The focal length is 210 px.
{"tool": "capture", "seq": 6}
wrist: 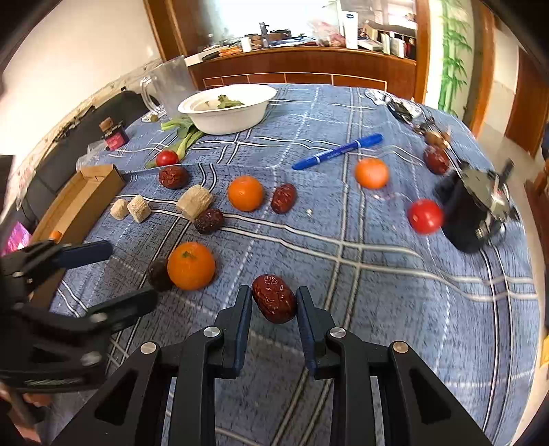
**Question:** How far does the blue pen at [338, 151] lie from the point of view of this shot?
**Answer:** about 0.217 meters

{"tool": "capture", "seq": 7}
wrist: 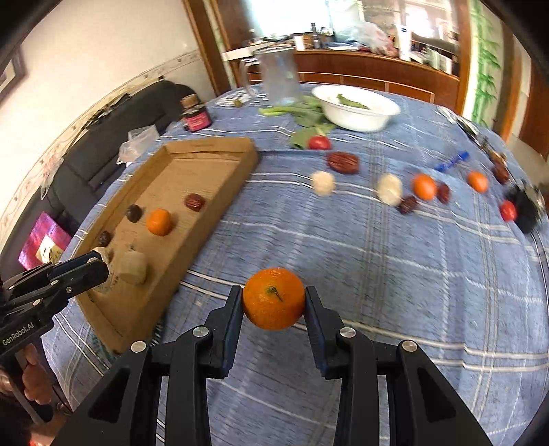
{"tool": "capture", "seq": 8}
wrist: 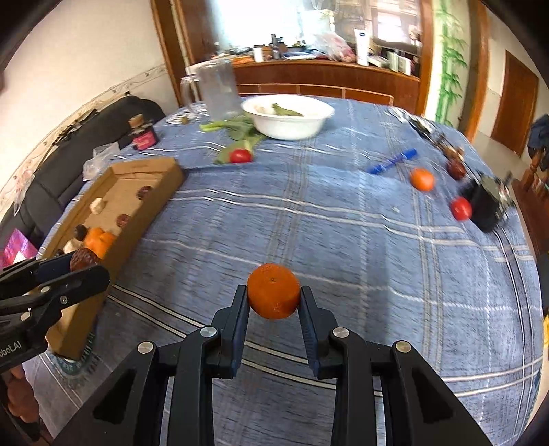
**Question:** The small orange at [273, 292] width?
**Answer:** about 0.029 meters

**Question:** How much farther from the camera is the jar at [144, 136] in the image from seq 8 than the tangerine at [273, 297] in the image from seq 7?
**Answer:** 0.283 meters

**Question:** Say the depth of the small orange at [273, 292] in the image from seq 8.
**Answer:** about 0.107 meters

